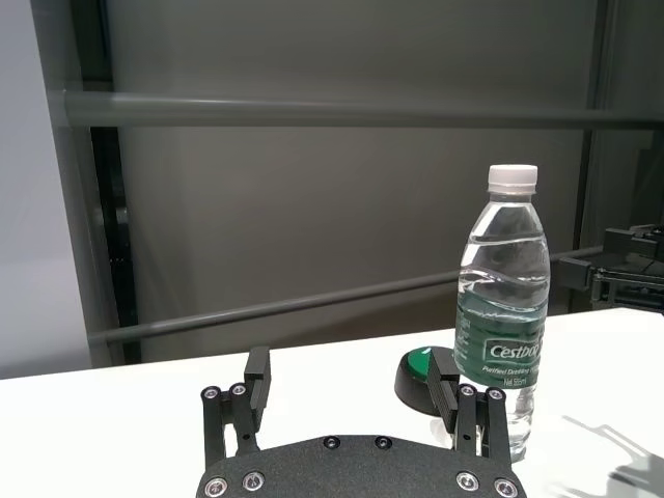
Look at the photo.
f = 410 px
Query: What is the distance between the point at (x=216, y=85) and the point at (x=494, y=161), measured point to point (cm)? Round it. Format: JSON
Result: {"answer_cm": 73}
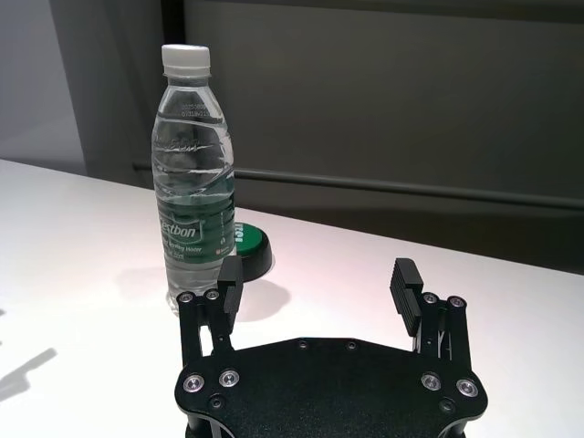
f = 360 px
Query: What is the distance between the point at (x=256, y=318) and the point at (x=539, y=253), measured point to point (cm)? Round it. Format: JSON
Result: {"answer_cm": 92}
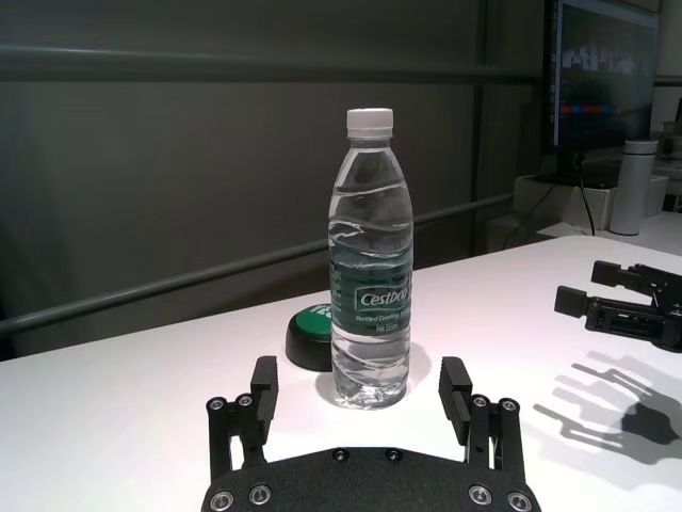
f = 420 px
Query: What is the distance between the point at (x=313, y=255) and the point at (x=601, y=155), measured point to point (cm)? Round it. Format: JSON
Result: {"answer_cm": 106}
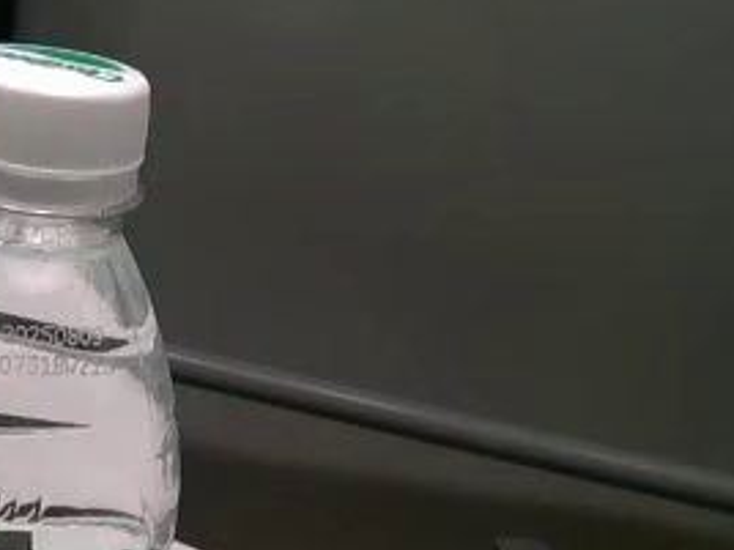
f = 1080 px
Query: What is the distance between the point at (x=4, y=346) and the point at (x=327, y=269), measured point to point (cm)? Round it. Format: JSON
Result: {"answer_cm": 68}
